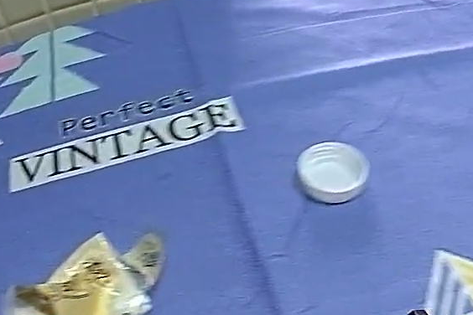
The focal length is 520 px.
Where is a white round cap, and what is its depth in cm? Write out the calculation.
Pixel: (332, 171)
Edges: (296, 172), (369, 172)
Size in the image = 369 − 296 = 73 px
Real size ≈ 4.4 cm
Distance from the camera = focal length × real size ÷ size in the image = 520 × 4.4 ÷ 73 = 31.3 cm
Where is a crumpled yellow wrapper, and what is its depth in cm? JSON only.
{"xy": [88, 293], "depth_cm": 25.4}
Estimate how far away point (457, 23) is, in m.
0.414
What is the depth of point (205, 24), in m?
0.459
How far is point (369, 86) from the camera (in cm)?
36.6
